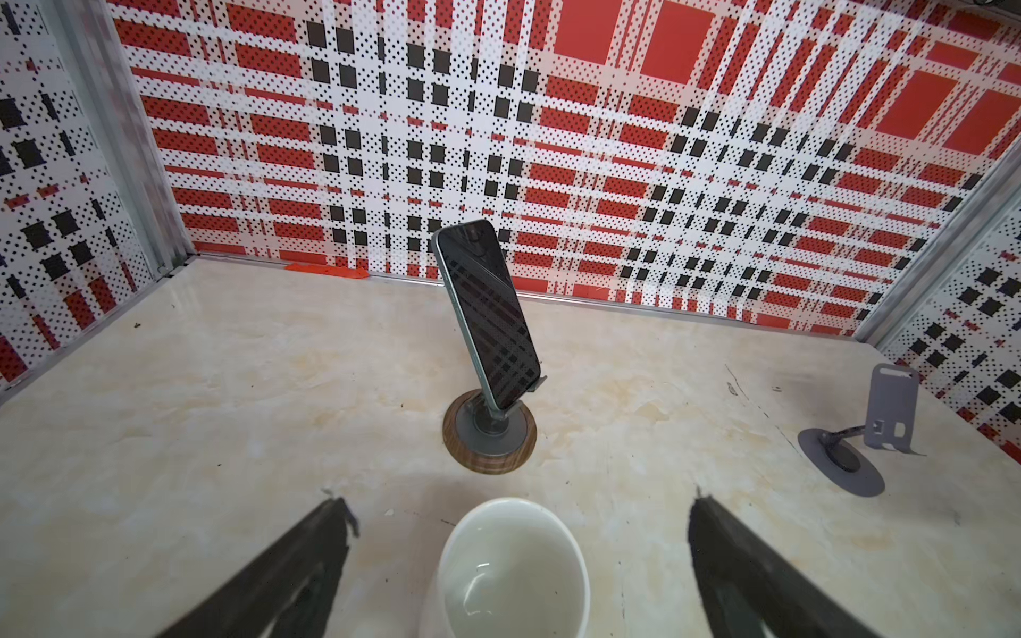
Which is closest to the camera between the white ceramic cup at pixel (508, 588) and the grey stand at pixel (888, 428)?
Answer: the white ceramic cup
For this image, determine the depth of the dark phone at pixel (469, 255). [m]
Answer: about 0.292 m
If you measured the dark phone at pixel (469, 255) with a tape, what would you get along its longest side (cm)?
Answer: about 14.6 cm
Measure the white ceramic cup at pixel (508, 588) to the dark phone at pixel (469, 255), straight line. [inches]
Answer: about 9.0 in
